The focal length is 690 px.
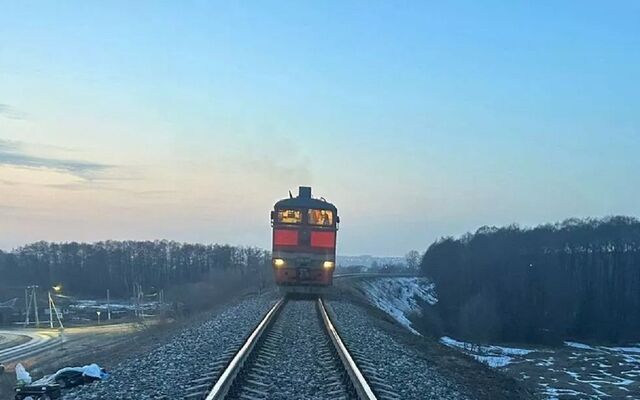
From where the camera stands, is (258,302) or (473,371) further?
(258,302)

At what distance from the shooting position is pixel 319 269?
26328 mm

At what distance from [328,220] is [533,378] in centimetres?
1772

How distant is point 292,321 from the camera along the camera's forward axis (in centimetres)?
1817

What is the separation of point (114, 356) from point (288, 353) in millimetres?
6631

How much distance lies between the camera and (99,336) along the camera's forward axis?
5488 centimetres

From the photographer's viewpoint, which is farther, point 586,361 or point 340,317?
point 586,361

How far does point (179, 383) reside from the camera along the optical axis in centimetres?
906

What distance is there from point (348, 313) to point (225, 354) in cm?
1122

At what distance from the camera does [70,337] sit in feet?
186

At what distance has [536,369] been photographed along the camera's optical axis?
44.7m

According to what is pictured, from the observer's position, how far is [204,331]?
54.0ft

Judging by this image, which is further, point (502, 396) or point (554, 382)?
point (554, 382)

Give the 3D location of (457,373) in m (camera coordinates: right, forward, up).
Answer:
(2.36, 11.83, -2.98)

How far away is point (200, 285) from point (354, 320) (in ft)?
140

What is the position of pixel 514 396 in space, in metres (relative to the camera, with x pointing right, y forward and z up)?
(2.89, 10.22, -2.92)

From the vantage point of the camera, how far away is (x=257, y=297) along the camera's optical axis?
97.7 ft

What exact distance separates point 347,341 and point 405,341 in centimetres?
326

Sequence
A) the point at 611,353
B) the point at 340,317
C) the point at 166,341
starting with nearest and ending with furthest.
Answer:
the point at 166,341, the point at 340,317, the point at 611,353

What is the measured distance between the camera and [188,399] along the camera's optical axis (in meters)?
7.84

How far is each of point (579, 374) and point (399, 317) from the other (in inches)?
571

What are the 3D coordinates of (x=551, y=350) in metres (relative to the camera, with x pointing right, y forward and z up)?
(21.70, 64.50, -14.11)

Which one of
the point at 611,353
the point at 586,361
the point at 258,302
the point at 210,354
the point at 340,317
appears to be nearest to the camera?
the point at 210,354
